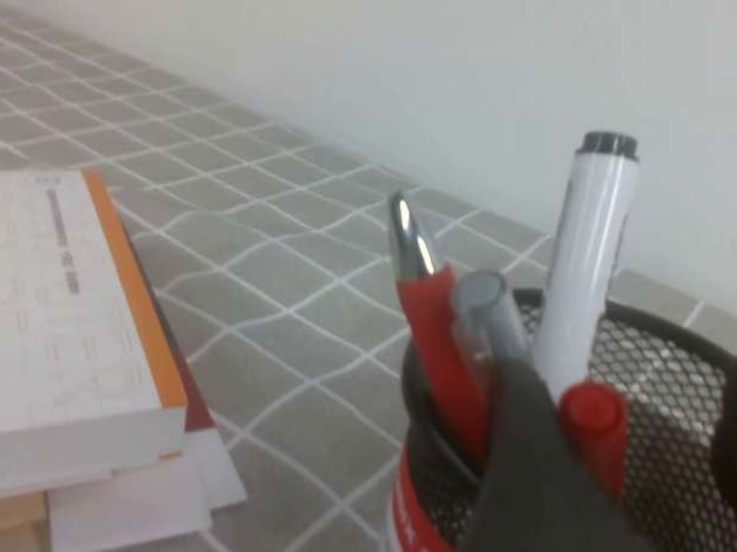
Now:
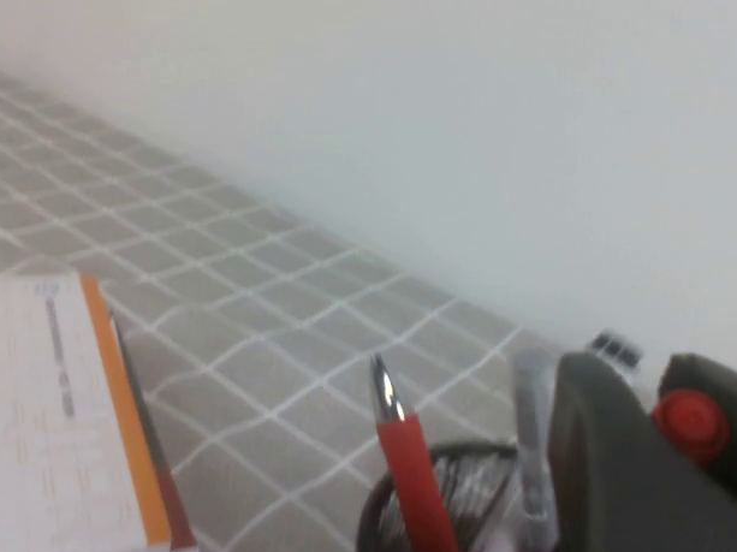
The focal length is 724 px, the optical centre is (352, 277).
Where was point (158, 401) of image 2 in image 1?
[169, 295]
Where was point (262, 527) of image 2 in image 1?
[284, 414]
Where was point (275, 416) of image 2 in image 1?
[294, 313]
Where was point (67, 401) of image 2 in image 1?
[71, 277]
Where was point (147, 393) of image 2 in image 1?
[158, 290]
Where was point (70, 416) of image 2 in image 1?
[74, 292]
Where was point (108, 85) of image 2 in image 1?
[110, 7]
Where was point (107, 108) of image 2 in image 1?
[109, 32]
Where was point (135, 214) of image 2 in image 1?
[141, 129]
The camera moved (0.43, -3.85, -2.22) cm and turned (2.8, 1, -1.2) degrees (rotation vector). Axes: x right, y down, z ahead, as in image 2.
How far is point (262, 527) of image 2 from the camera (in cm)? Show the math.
In image 1: (284, 414)
Lens distortion: small
Corrected for the turn = (284, 414) rotated by (-2.8, -1, 1.2) degrees = (267, 450)
Disparity in y = 450 - 527 = -77 px
Pixels from centre = 450 - 277 = 173 px
Depth = (focal length * move down - pixels from centre * move ahead) / disparity = (724 * (-3.85) - 173 * (-2.22)) / (-77) = (-2787.4 - (-384.06)) / (-77) = -2403.34 / (-77) = 31.2 cm
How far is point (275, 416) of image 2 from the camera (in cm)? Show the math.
In image 1: (294, 313)
Lens distortion: small
Corrected for the turn = (294, 313) rotated by (-2.8, -1, 1.2) degrees = (280, 347)
Disparity in y = 347 - 416 = -69 px
Pixels from centre = 347 - 277 = 70 px
Depth = (focal length * move down - pixels from centre * move ahead) / disparity = (724 * (-3.85) - 70 * (-2.22)) / (-69) = (-2787.4 - (-155.4)) / (-69) = -2632 / (-69) = 38.1 cm
